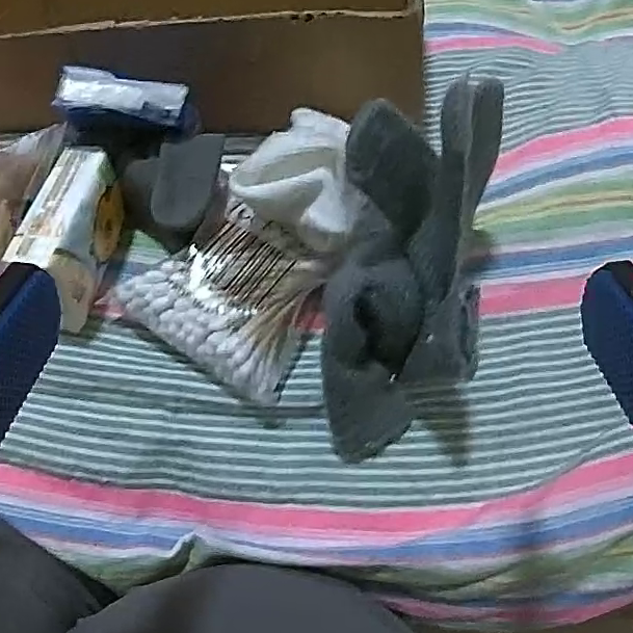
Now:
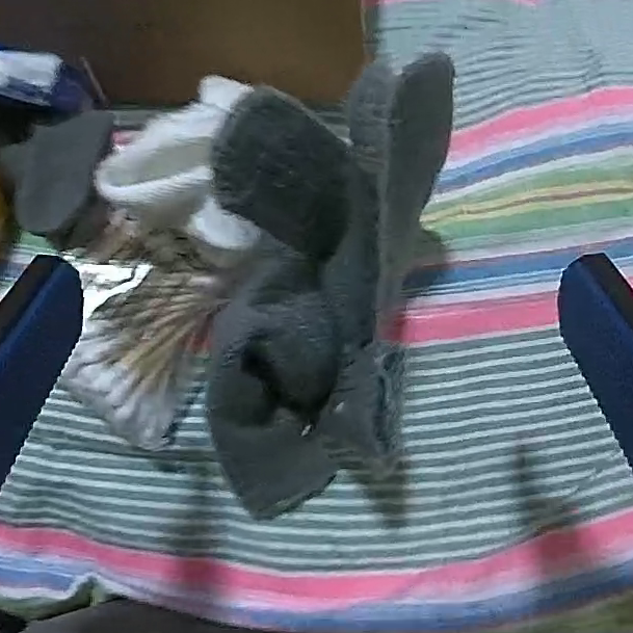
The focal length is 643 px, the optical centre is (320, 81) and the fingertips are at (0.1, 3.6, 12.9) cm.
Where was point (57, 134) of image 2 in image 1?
[180, 151]
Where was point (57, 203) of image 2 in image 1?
[183, 205]
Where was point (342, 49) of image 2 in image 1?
[402, 88]
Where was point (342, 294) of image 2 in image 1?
[426, 259]
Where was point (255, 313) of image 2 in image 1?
[363, 272]
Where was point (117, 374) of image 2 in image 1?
[239, 339]
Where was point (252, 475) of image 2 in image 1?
[350, 417]
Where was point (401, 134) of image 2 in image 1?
[475, 133]
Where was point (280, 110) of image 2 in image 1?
[390, 116]
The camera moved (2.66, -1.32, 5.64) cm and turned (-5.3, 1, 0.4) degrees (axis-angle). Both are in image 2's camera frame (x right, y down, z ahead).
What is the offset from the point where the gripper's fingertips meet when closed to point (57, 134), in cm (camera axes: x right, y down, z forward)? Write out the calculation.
In image 1: (180, 151)
Lens distortion: too large to triangulate
Depth by eye ~ 20.0 cm
Right of the camera ~ -8.7 cm
Down from the camera ~ 1.8 cm
From the fingertips = (right, down, depth) - fingertips = (-8.7, 1.8, 20.0) - (0.1, 3.6, 12.9) = (-8.8, -1.8, 7.1) cm
Between the fingers? no
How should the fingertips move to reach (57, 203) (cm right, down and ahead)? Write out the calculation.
In image 1: (183, 205)
Lens distortion: too large to triangulate
Depth by eye ~ 18.5 cm
Right of the camera ~ -8.1 cm
Down from the camera ~ 3.8 cm
From the fingertips = (right, down, depth) - fingertips = (-8.1, 3.8, 18.5) - (0.1, 3.6, 12.9) = (-8.2, 0.2, 5.6) cm
Between the fingers? no
